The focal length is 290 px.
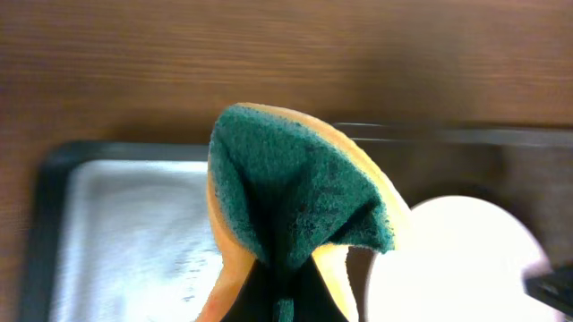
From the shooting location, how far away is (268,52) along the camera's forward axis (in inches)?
11.36

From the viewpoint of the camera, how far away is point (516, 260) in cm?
28.9

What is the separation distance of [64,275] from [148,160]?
10.2cm

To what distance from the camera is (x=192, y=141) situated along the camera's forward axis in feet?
0.835

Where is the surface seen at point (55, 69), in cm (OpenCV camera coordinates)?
(-20.0, -8.0, 24.7)

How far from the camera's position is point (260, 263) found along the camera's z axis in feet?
0.262

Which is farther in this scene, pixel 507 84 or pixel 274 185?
pixel 507 84

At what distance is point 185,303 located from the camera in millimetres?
226

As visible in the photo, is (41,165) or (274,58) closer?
(41,165)

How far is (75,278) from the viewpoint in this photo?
21.5cm

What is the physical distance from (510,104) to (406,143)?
15.1 centimetres

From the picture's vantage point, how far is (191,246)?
0.770ft

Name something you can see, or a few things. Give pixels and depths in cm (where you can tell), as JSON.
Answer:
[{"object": "folded sponge", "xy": [295, 193]}, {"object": "plate", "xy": [457, 259], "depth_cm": 27.8}]

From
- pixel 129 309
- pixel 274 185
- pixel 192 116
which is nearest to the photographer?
pixel 274 185

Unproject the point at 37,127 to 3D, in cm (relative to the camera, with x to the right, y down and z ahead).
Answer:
(-20.5, -2.8, 23.5)

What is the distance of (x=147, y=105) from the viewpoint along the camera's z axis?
25.5cm

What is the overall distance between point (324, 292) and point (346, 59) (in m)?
0.280

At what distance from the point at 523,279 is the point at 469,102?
0.190 m
